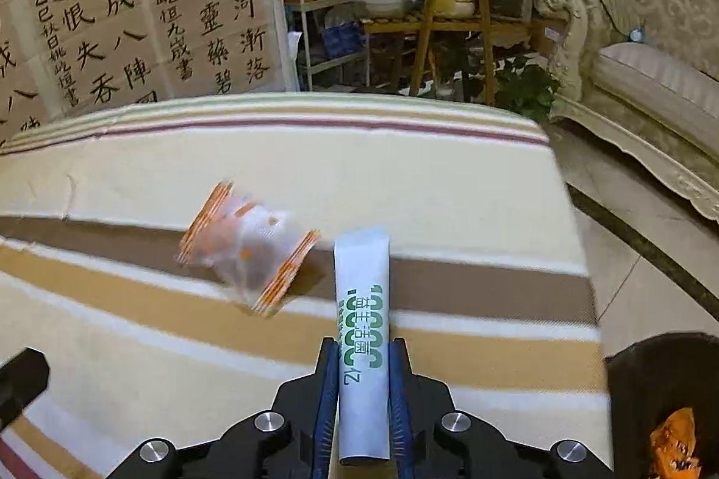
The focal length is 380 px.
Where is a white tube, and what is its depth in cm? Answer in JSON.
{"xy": [361, 253], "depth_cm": 14.6}
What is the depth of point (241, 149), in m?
0.255
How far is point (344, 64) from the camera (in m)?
1.308
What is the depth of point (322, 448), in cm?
7.6
